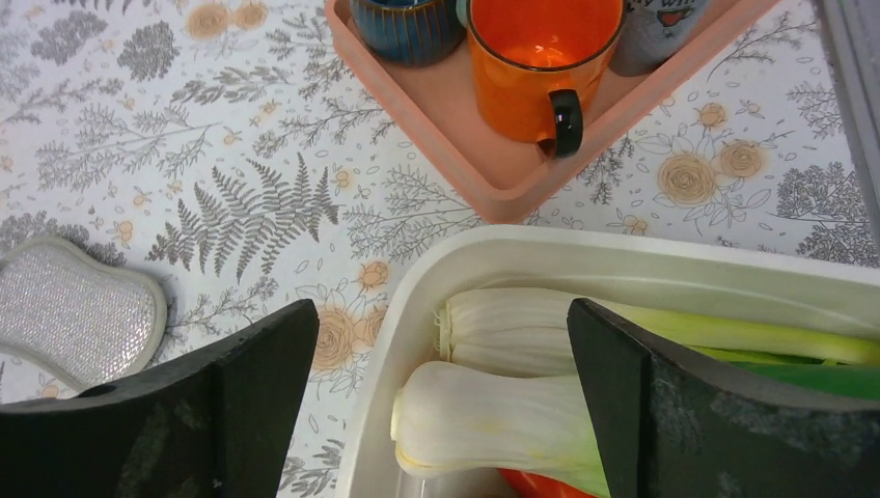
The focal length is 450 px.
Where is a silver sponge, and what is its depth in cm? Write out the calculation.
Location: (72, 306)
Edge pixels: (50, 373), (98, 261)
Size in the image = sqrt((98 - 50)^2 + (373 - 261)^2) = 122 px
True size ≈ 8.6 cm
Depth = focal length * true size / size in the image = 450 * 8.6 / 122 = 31.7 cm
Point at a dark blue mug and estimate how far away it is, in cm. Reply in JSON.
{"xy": [407, 26], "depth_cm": 30.5}
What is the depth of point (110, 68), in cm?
40.3
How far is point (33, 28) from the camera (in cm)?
42.6
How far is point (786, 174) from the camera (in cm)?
31.1
